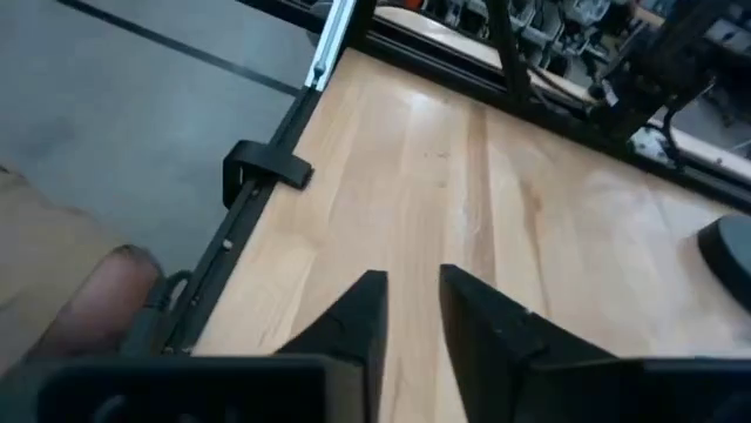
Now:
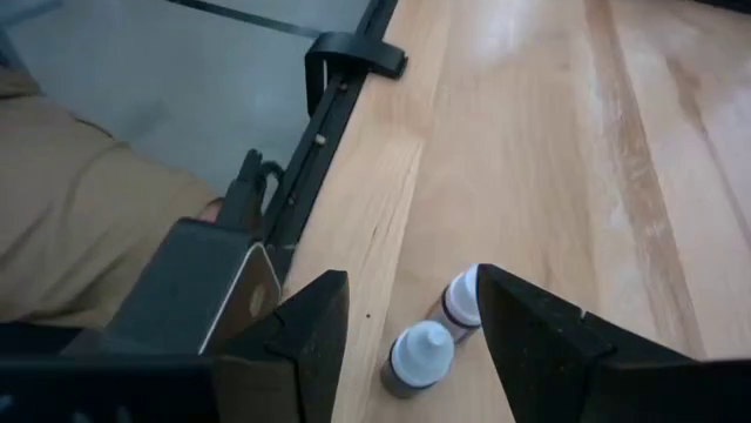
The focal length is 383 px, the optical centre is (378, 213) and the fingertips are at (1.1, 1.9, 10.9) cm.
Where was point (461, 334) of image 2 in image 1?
out of view
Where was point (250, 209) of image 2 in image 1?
[153, 329]
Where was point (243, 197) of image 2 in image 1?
[147, 322]
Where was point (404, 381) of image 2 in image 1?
out of view
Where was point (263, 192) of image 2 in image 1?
[169, 302]
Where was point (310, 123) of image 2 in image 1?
[223, 223]
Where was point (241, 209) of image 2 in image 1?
[145, 333]
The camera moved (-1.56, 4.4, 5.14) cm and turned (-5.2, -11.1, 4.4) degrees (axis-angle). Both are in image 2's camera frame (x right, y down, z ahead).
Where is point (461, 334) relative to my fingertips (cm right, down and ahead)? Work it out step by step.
Same point in image 1: out of view, so can't triangulate
Estimated depth: about 14.1 cm
Right of the camera = (x - centre x) * depth / focal length = (461 - 378) * 14.1 / 383 = 3.1 cm
Down from the camera = (y - centre y) * depth / focal length = (334 - 213) * 14.1 / 383 = 4.5 cm
From the fingertips = (right, down, depth) - fingertips = (3.1, 4.5, 14.1) - (1.1, 1.9, 10.9) = (2.0, 2.6, 3.2) cm
Between the fingers? no
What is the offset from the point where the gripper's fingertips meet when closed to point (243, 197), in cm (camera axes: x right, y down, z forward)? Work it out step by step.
Same point in image 1: (147, 322)
Lens distortion: small
Without the rotation = (147, 322) rotated by (5.2, 11.1, -4.4) degrees = (249, 290)
Shift in y = 290 - 197 = 93 px
Pixels from centre = 290 - 213 = 77 px
Depth = (focal length * move down - pixels from centre * move ahead) / shift = (383 * 4.4 - 77 * 5.14) / 93 = (1685.2 - 395.78) / 93 = 1289.42 / 93 = 13.9 cm
Right of the camera = (x - centre x) * depth / focal length = (243 - 378) * 13.9 / 383 = -4.9 cm
Down from the camera = (y - centre y) * depth / focal length = (197 - 213) * 13.9 / 383 = -0.6 cm
From the fingertips = (right, down, depth) - fingertips = (-4.9, -0.6, 13.9) - (1.1, 1.9, 10.9) = (-6.0, -2.5, 3.0) cm
Between the fingers? no
